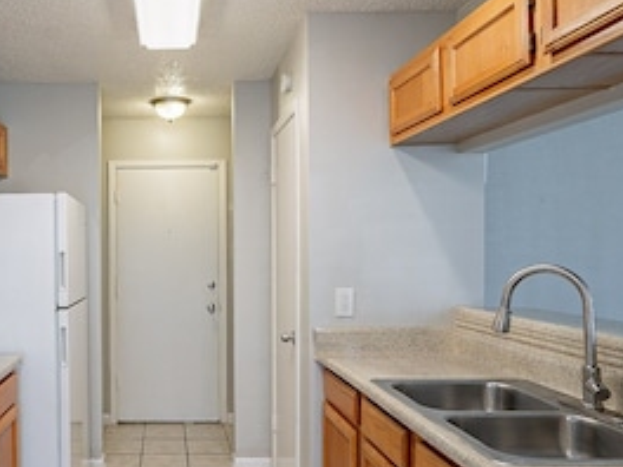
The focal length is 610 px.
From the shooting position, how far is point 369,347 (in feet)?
9.33

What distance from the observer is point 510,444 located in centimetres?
197

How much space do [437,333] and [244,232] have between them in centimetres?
144

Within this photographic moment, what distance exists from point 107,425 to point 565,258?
3.24 metres

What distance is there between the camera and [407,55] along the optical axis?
302 cm

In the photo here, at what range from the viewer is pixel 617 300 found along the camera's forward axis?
3.69 m

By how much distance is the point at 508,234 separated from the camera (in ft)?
11.3

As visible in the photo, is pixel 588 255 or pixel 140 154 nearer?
pixel 588 255

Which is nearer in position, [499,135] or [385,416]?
[385,416]

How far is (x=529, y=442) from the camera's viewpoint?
198 cm

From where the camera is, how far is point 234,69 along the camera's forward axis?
364cm

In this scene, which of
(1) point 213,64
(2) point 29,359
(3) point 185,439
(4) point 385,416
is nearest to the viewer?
(4) point 385,416

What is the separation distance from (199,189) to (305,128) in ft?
6.77

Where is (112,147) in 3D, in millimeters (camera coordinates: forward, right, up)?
(4632, -1594, 678)

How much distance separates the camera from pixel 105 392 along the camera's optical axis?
4.46 meters

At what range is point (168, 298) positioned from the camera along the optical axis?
4705 mm

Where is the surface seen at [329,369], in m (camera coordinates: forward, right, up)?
(2.69, 0.04, -0.58)

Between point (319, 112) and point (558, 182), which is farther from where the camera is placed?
point (558, 182)

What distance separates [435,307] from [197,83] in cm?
202

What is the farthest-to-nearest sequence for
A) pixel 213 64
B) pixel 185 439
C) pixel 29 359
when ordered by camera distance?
pixel 185 439 > pixel 213 64 > pixel 29 359

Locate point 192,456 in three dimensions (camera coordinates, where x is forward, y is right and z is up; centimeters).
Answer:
(396, -82, -149)

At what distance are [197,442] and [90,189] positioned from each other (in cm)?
197

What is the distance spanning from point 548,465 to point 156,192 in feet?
12.4
